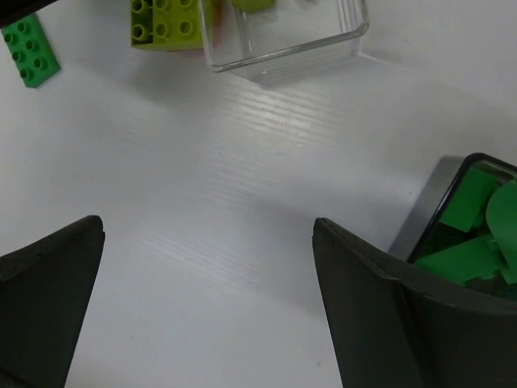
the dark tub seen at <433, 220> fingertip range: 5 in
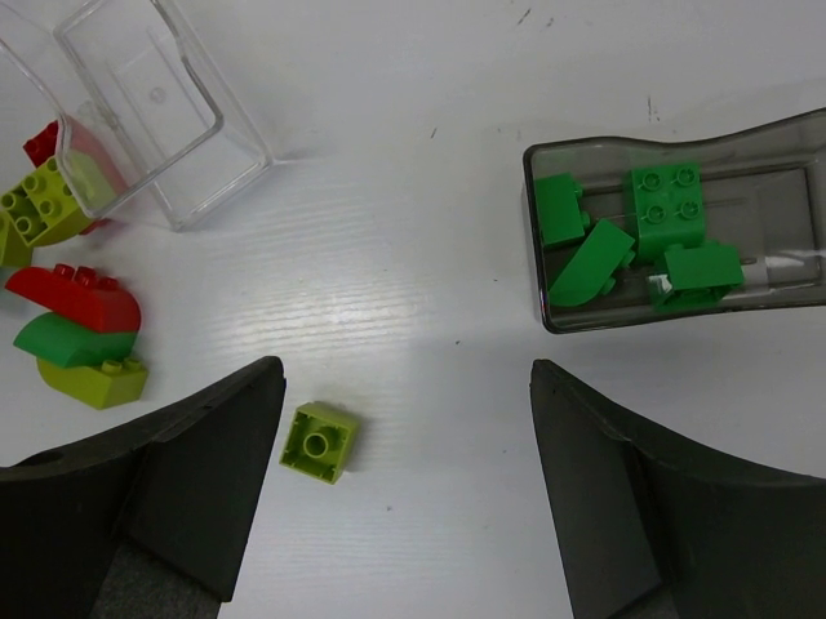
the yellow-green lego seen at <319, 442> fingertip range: 6 in
